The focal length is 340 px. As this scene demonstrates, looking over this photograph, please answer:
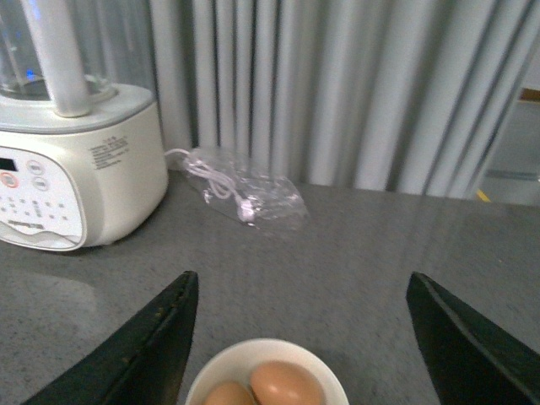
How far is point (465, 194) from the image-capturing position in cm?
62.4

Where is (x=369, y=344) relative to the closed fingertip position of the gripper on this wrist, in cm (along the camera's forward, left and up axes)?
(24.3, -9.4, -12.0)

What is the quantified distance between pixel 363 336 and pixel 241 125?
1.304ft

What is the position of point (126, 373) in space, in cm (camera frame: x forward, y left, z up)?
(6.1, 2.7, -3.1)

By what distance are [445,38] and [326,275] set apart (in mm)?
397

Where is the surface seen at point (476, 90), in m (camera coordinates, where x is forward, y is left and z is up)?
(0.516, -0.319, 0.180)

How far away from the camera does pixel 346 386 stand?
0.997 ft

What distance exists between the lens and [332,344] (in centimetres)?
34.1

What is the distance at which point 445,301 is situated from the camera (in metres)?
0.083

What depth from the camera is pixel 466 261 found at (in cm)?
46.7

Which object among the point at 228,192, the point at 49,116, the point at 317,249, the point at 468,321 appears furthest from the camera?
the point at 228,192

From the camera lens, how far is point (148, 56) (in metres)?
0.544

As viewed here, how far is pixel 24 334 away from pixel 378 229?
18.38 inches

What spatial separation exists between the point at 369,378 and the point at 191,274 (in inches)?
11.06

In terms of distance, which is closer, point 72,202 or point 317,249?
point 72,202

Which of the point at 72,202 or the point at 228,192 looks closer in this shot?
the point at 72,202

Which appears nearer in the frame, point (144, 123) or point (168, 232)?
point (144, 123)

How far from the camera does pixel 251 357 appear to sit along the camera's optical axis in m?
0.280

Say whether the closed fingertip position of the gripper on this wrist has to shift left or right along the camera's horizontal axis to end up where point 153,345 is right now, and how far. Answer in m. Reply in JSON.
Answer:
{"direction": "left", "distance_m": 0.033}

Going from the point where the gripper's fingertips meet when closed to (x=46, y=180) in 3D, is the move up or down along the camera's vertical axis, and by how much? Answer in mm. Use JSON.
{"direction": "up", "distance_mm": 50}

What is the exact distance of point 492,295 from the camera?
1.356 ft

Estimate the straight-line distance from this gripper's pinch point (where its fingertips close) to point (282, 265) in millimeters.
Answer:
345

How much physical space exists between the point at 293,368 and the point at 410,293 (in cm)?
20.1

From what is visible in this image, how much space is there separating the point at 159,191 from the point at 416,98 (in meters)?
0.443

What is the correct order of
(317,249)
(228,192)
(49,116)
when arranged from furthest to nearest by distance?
1. (228,192)
2. (317,249)
3. (49,116)

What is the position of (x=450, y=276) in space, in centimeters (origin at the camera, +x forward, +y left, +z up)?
(44.0, -23.6, -9.2)

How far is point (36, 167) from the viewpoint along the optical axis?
13.68 inches
